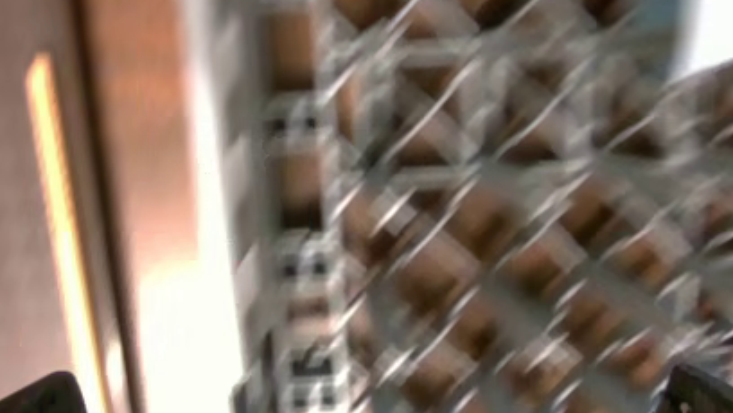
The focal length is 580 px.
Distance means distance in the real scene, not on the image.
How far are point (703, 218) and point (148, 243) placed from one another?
268 millimetres

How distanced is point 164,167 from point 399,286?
0.409 feet

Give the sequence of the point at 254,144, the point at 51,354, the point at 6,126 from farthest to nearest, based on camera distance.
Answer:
the point at 51,354 > the point at 6,126 > the point at 254,144

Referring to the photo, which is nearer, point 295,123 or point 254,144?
point 254,144

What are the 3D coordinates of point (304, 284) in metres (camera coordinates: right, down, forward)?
(-0.029, 0.036, 0.272)

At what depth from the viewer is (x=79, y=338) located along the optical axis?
0.276 meters

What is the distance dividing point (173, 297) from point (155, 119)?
0.277 feet

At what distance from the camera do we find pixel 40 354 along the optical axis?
10.91 inches

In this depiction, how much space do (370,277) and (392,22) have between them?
0.118m

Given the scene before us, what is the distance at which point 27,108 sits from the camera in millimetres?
255

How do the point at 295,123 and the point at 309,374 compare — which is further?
the point at 309,374

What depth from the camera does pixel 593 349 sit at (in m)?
0.296

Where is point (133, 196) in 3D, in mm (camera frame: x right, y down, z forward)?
(-107, -5, 267)

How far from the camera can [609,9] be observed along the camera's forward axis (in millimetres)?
260

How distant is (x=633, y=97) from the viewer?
0.269 m

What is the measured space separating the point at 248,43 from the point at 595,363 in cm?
22.4

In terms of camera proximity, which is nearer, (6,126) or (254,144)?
(254,144)

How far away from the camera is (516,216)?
283 mm

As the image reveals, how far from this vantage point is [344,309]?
27.8cm

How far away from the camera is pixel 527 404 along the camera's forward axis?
0.307 meters

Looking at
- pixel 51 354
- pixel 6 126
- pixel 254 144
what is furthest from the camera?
pixel 51 354

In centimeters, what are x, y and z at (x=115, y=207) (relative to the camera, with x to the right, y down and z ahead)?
(-11.6, 0.0, 26.7)

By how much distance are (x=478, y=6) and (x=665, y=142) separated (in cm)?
11.0
